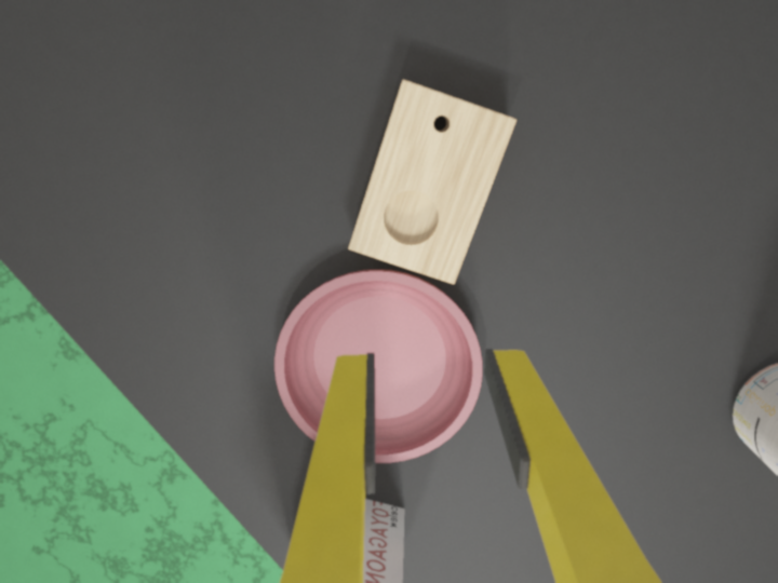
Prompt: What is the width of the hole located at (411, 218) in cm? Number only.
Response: 2.4

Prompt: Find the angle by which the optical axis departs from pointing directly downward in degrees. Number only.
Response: 17

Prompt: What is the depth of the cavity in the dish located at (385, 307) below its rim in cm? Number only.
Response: 1.5

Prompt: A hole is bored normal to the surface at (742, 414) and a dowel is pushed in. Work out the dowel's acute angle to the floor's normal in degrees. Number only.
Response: 90

